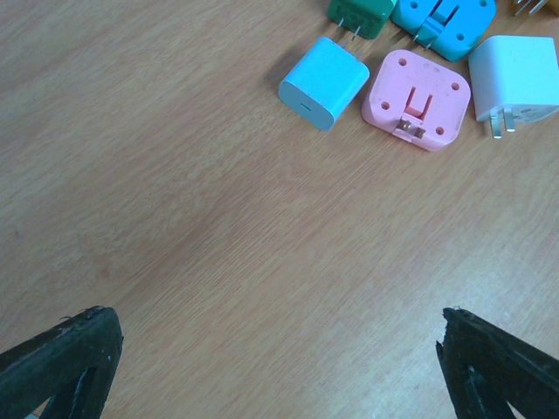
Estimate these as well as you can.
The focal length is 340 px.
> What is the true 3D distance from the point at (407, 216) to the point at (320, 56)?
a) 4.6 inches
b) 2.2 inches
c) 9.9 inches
a
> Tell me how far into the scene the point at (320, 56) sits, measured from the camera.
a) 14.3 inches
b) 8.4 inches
b
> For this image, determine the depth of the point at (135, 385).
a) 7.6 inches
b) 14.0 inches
a
